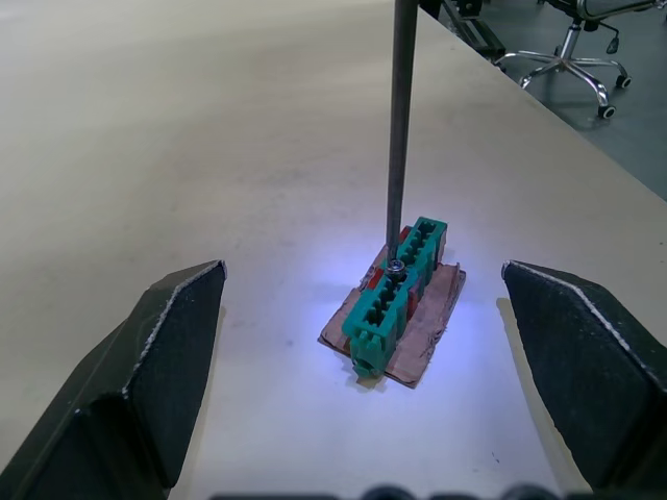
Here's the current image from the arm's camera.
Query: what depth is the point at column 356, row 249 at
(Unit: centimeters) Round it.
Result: about 13 centimeters
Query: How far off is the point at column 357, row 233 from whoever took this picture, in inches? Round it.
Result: about 5 inches
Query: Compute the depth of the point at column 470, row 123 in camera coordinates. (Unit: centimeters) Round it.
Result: about 19 centimeters
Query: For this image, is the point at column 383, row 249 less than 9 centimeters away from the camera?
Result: no
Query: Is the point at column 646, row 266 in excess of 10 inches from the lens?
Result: no
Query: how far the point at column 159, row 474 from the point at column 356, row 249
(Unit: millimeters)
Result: about 83 millimeters
